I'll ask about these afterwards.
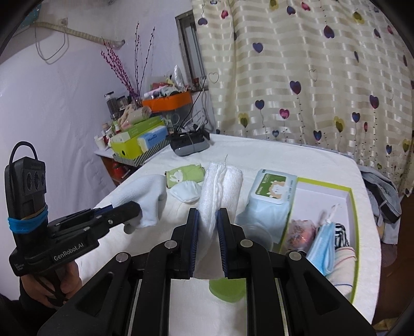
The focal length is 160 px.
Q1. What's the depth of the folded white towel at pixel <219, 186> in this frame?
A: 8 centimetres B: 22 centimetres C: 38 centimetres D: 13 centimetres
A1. D

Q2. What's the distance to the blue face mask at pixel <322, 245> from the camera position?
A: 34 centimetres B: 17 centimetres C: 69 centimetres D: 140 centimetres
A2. B

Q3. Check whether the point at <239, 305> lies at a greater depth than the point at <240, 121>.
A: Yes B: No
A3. B

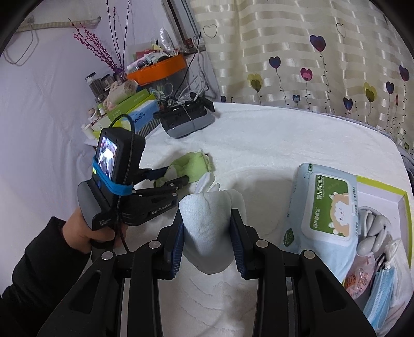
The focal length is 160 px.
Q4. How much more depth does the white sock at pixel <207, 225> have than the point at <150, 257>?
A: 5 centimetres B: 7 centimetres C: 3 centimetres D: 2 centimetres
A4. C

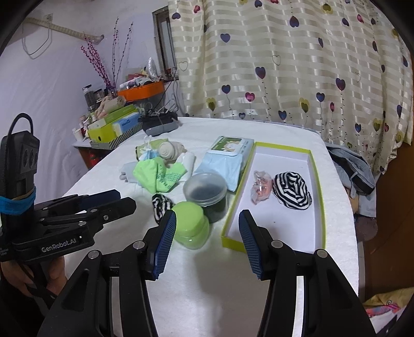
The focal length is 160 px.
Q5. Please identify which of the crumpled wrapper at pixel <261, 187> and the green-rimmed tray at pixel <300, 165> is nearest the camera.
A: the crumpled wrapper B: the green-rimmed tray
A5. A

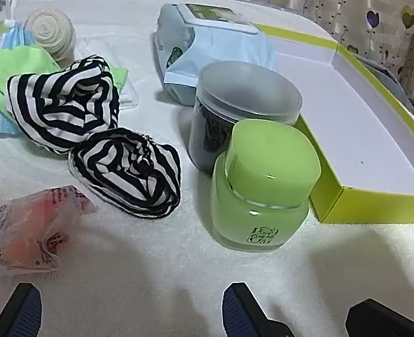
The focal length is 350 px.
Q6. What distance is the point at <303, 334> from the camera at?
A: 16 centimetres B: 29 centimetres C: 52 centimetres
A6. A

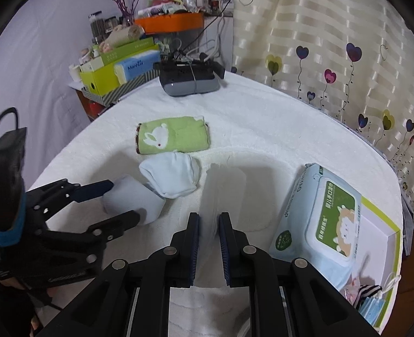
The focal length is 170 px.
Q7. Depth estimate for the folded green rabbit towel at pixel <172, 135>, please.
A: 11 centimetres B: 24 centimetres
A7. B

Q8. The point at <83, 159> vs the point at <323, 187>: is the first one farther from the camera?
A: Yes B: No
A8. A

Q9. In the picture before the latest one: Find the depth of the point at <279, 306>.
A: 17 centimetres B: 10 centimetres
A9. A

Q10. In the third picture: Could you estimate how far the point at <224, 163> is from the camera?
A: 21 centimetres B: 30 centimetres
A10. B

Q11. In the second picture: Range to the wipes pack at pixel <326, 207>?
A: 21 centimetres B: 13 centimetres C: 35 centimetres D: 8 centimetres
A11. B

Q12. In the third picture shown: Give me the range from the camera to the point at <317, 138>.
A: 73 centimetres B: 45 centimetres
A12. B

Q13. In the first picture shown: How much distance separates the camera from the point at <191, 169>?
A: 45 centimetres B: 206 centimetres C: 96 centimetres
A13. A

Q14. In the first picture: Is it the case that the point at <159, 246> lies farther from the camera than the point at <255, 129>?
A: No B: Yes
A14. A

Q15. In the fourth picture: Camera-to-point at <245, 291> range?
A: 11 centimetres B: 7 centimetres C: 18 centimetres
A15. A

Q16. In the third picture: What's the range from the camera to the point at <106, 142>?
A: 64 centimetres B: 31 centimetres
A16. A

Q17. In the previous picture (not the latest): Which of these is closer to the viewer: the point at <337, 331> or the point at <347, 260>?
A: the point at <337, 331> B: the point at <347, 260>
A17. A

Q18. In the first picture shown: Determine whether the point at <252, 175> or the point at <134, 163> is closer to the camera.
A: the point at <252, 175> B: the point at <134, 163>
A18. A

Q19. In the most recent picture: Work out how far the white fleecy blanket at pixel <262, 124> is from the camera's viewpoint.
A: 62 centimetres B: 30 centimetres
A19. B

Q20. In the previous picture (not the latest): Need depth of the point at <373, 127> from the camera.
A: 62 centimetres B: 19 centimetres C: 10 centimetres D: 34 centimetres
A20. D

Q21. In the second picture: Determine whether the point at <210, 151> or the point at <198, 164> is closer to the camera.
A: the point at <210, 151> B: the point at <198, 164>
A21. B

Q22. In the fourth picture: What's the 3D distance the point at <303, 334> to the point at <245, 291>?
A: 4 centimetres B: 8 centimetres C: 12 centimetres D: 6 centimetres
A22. B

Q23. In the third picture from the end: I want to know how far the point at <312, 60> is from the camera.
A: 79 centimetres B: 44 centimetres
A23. B

